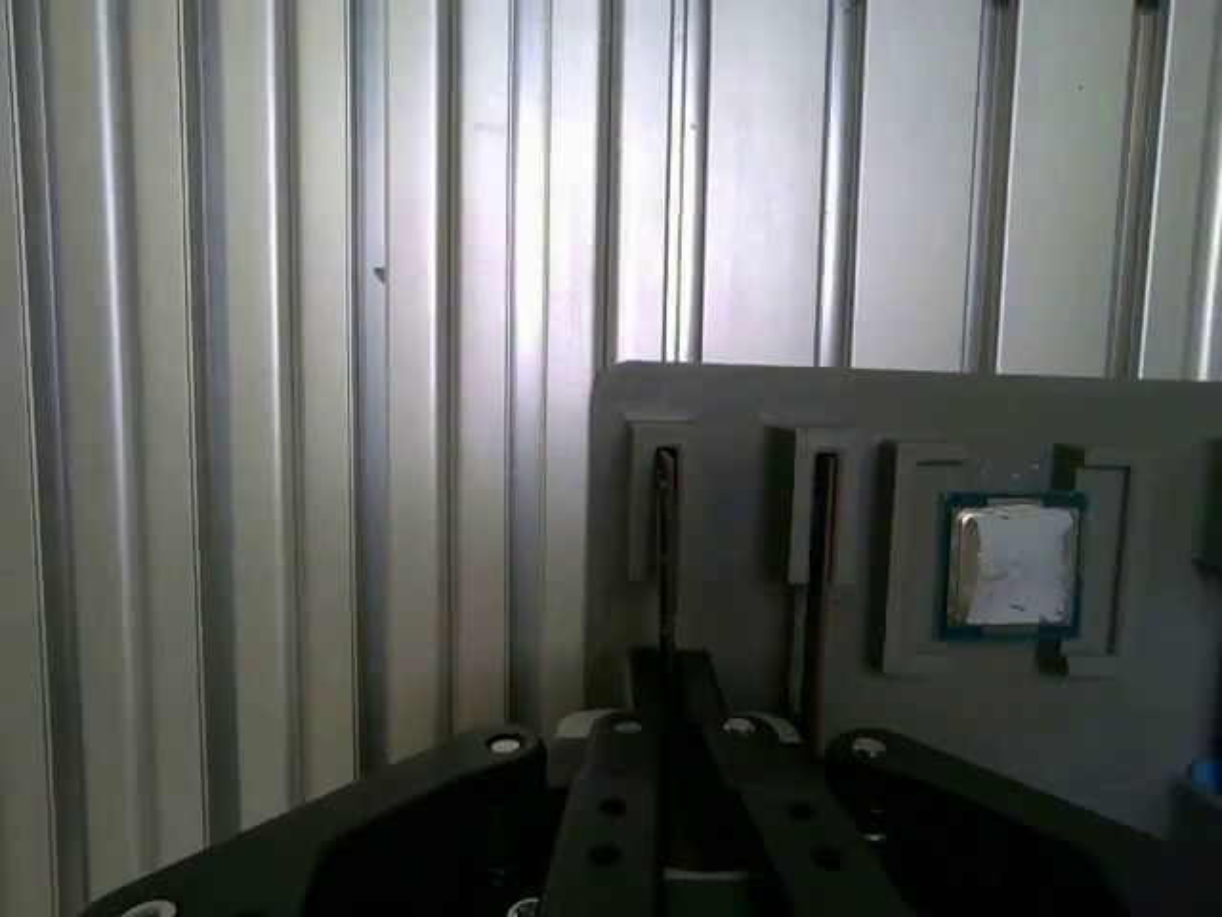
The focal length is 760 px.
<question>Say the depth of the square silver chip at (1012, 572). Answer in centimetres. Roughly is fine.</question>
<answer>18 centimetres</answer>
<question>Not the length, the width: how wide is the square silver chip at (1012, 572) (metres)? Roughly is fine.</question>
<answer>0.03 metres</answer>
